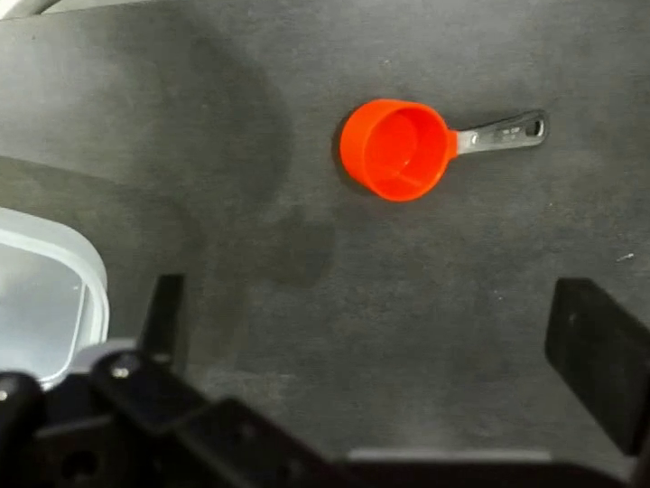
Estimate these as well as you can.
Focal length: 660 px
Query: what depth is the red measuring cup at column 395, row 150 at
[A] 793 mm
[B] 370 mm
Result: B
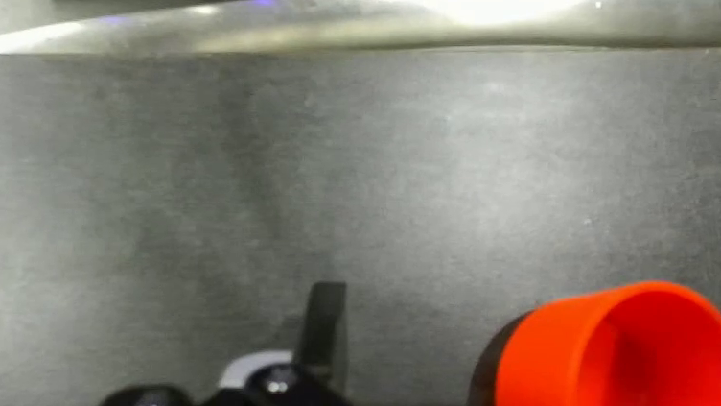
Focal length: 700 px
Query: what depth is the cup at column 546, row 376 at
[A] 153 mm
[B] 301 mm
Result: A
